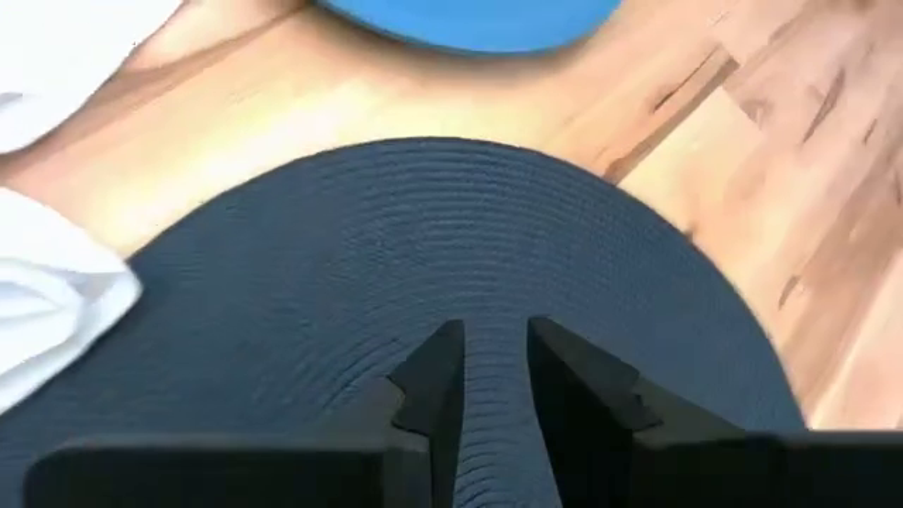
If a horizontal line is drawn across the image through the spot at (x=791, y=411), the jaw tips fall above it.
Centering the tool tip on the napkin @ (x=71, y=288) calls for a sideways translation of 14.8 cm to the left.
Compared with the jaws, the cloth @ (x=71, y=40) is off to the left.
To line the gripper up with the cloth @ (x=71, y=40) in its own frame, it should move 16.9 cm to the left and 7.6 cm up.
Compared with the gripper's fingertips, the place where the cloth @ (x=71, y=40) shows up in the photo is higher.
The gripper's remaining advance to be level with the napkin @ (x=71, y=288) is 5.2 cm.
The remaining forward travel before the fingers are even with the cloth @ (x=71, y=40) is 11.0 cm.
